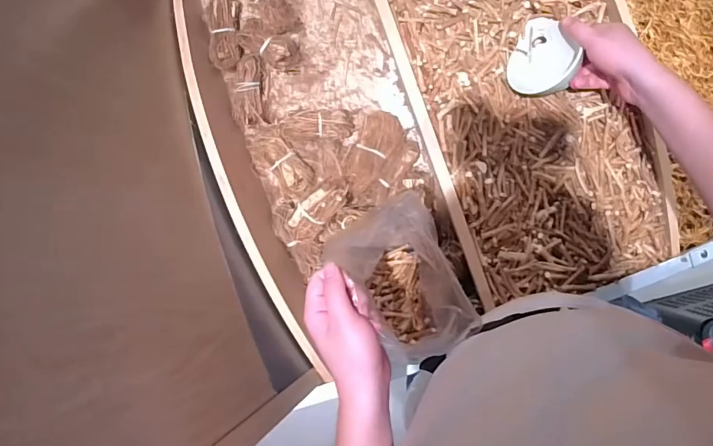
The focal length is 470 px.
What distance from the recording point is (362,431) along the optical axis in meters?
0.418

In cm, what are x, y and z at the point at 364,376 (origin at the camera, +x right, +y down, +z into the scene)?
(0.4, 14.1, 42.0)

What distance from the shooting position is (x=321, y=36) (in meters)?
0.647

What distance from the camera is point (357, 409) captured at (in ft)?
1.382

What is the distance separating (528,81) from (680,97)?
201 mm

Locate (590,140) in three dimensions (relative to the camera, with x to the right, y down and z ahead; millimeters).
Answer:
(300, -113, 552)

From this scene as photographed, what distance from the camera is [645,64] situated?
385 millimetres

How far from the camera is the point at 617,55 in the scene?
1.326 ft

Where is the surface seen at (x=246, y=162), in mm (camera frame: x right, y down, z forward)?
(-163, -87, 666)

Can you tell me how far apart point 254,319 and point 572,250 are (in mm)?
431

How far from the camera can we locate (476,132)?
1.848 feet

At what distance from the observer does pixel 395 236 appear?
65.6 centimetres

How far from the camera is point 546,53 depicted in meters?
0.528

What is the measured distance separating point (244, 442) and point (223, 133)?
386 millimetres

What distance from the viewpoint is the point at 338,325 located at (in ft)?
1.394
